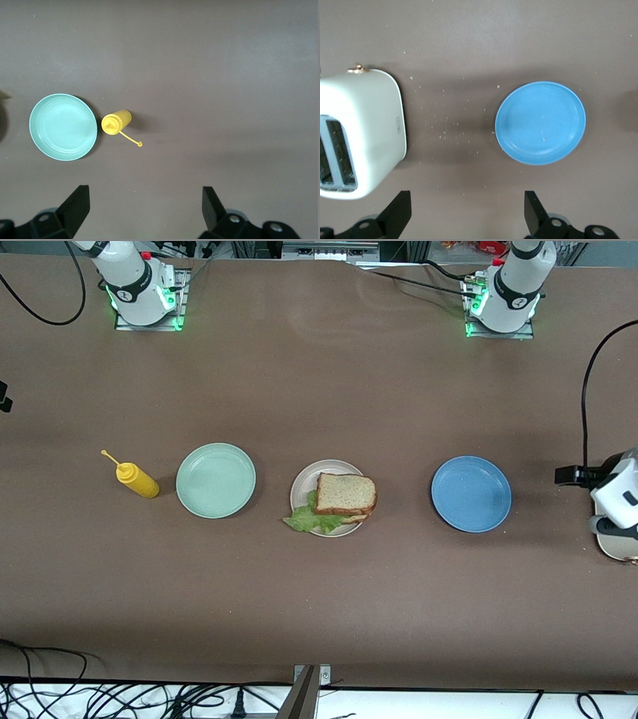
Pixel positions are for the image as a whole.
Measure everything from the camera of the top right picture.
What left/right and up/down correction puts the white toaster near x=365, y=129 dead ahead of the jaws? (in inches) 7.4 to the left, 1.3 up
Project the fingertip-to-white toaster near x=365, y=129 vector onto the approach axis: how long is it? (in inches) Just the number. 6.6
